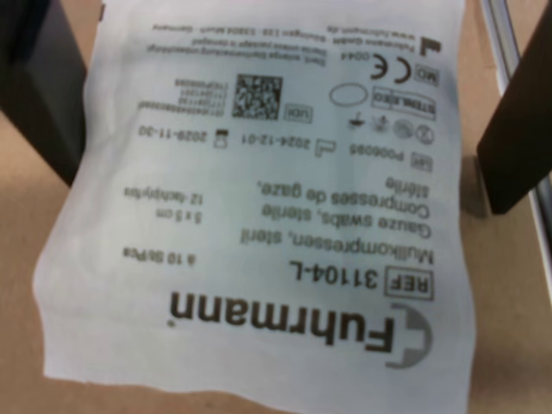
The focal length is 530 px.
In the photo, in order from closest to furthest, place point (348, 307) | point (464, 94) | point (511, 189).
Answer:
point (348, 307) < point (511, 189) < point (464, 94)

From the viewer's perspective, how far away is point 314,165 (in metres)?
0.092

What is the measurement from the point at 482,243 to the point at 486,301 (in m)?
0.013

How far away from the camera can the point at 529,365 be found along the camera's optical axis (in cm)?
10.5

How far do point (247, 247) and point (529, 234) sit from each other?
0.218 ft

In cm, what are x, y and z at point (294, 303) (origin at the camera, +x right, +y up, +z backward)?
(0.3, -1.6, -8.7)

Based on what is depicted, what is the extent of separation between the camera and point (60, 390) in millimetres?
106

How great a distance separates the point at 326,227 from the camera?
0.293 feet

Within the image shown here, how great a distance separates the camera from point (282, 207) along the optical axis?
0.295ft

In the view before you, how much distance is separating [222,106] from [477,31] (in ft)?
0.281

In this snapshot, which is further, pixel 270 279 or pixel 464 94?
pixel 464 94

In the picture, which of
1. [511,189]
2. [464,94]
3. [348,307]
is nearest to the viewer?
[348,307]

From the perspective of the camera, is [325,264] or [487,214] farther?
[487,214]

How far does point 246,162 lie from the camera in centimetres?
9.2

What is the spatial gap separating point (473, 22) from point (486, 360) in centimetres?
9.1

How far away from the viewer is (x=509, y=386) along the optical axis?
0.103m

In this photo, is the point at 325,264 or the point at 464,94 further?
the point at 464,94

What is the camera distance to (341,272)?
88 mm

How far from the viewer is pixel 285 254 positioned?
0.088 m

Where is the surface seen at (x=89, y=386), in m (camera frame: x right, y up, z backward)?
(-0.037, -0.036, -0.106)

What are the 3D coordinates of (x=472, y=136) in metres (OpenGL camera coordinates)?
(0.047, 0.017, -0.129)

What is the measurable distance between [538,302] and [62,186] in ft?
0.357

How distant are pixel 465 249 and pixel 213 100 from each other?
6.3 cm
